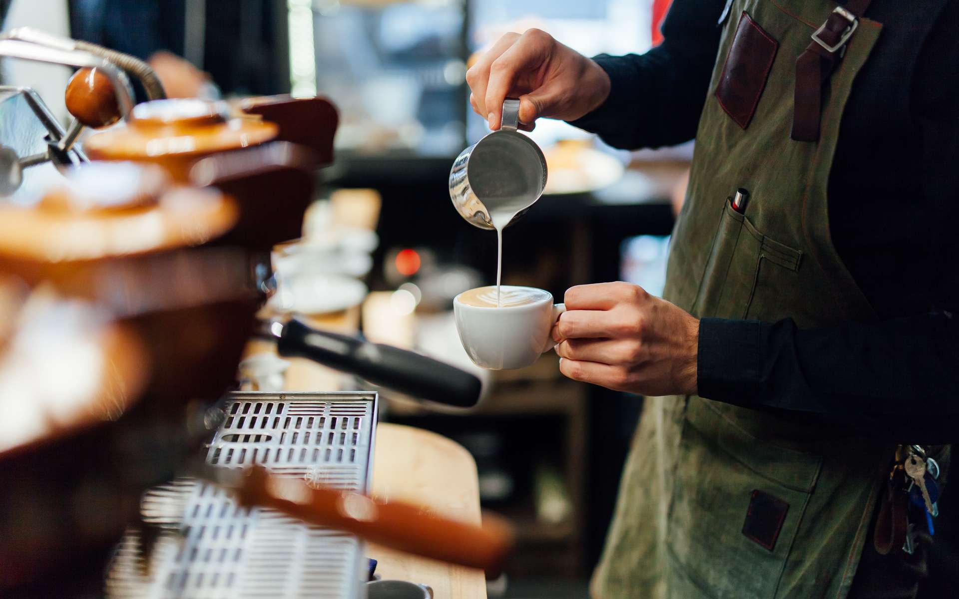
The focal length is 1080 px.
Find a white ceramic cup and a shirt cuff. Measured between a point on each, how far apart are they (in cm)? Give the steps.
White ceramic cup: pixel (506, 331), depth: about 98.9 cm
Shirt cuff: pixel (729, 359), depth: about 99.6 cm
Gap in the image plane: about 20.8 cm
Depth gap = 99.6 - 98.9 = 0.7 cm
Straight-line distance = sqrt(gap in the image plane^2 + depth gap^2) = sqrt(20.8^2 + 0.7^2) = 20.8 cm
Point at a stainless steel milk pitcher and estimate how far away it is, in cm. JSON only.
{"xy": [498, 170], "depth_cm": 108.4}
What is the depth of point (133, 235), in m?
0.652
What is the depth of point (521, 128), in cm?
110.7
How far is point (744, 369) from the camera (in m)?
0.996
